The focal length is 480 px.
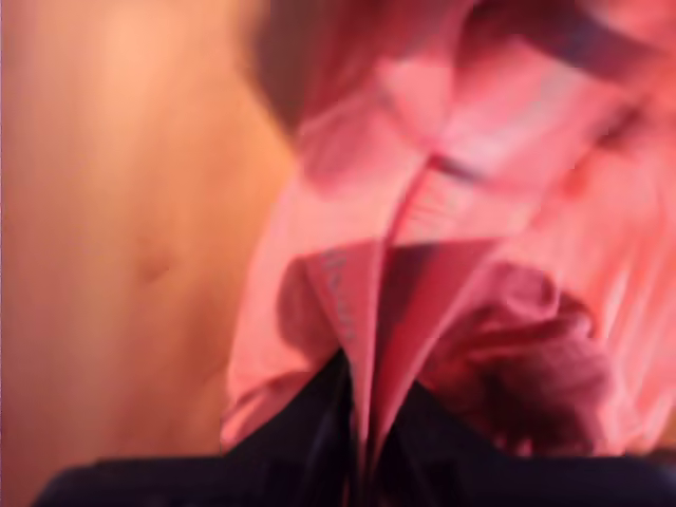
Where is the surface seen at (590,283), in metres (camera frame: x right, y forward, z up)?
(0.076, 0.151, -0.007)

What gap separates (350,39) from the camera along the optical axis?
0.558ft

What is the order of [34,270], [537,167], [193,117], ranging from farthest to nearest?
1. [34,270]
2. [193,117]
3. [537,167]

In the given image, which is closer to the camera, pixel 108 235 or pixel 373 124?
pixel 373 124

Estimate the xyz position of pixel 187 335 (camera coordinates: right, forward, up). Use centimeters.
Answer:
(-7.4, 21.8, -3.3)

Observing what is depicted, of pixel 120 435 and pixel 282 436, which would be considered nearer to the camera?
pixel 282 436

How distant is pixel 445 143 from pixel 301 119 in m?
0.056

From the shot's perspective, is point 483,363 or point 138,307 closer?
point 483,363

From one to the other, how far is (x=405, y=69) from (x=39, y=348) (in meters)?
0.235

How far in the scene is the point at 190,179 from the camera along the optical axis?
20.4cm

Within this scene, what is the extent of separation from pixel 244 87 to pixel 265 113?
0.014 m

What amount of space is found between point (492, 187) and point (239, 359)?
0.123 m

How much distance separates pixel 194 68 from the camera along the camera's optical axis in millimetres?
195

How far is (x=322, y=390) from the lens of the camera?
105 mm

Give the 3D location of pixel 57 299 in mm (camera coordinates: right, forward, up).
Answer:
(-149, 245, -19)

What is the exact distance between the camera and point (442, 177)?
0.526 ft

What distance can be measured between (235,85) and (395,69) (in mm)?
66

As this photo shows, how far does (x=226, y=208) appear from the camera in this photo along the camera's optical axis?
20.0cm

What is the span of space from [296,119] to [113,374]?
0.158 metres

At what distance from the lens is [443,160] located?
160mm

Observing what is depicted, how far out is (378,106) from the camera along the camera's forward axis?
168 mm

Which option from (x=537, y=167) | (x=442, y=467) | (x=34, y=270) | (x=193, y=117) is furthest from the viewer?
(x=34, y=270)

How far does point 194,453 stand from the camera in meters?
0.227
